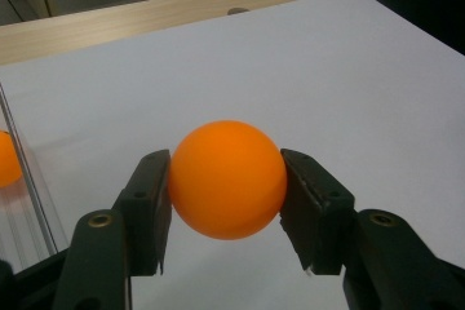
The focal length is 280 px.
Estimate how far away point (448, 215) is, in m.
0.256
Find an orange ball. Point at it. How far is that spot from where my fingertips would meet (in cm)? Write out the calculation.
Where the fingertips would meet: at (221, 173), depth ≈ 11.4 cm
Orange ball: at (226, 185), depth ≈ 7.0 cm
Forward = object depth - fingertip depth = 7.0 - 11.4 = -4.4 cm
Right of the fingertips ≈ -0.2 cm
Down from the fingertips ≈ 0.0 cm
Total distance = √(forward² + right² + down²) = √((-4.4)² + (-0.2)² + 0.0²) = 4.4 cm
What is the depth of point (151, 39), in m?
0.331
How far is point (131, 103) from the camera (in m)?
0.270
